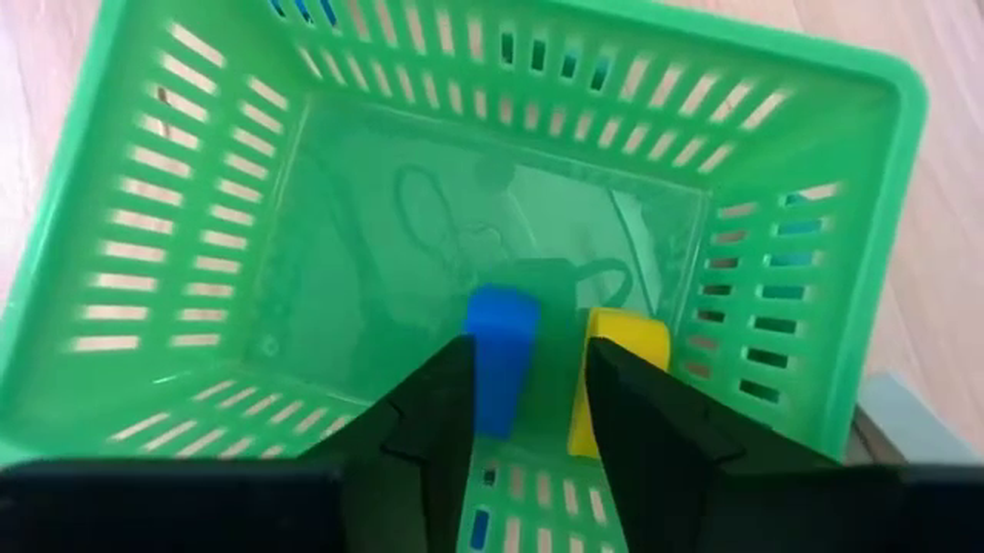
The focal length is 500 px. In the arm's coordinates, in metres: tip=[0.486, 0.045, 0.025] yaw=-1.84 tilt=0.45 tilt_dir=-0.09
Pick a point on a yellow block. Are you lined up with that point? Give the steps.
Yellow block: at (629, 332)
Spot straight below the gripper: (538, 359)
Error right in the picture ≈ 0.021 m
Error up in the picture ≈ 0.006 m
Picture right, in the arm's axes = (cos(yaw), sin(yaw)) = (cos(-1.84), sin(-1.84)) = (-0.266, -0.964)
Picture up, in the arm's axes = (-sin(yaw), cos(yaw)) = (0.964, -0.266)
Move = error right × picture right + error up × picture up = 0.021 × (-0.266, -0.964) + 0.006 × (0.964, -0.266) = (0.000, -0.022) m
New position = tip + move = (0.486, 0.045) + (0.000, -0.022) = (0.486, 0.023) m
Length of the move = √(0.000² + (-0.022)²) = 0.022 m
Lined up (within 0.02 m)? 0.022 ≥ 0.02, so no
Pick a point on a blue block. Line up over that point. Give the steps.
Blue block: at (500, 357)
Spot straight below the gripper: (538, 359)
Error right in the picture ≈ -0.009 m
Error up in the picture ≈ 0.000 m
Picture right, in the arm's axes = (cos(yaw), sin(yaw)) = (cos(-1.84), sin(-1.84)) = (-0.266, -0.964)
Picture up, in the arm's axes = (-sin(yaw), cos(yaw)) = (0.964, -0.266)
Move = error right × picture right + error up × picture up = -0.009 × (-0.266, -0.964) + 0.000 × (0.964, -0.266) = (0.002, 0.009) m
New position = tip + move = (0.486, 0.045) + (0.002, 0.009) = (0.488, 0.054) m
Length of the move = √(0.002² + 0.009²) = 0.009 m
Lined up before the move (within 0.02 m)? 0.009 < 0.02, so yes
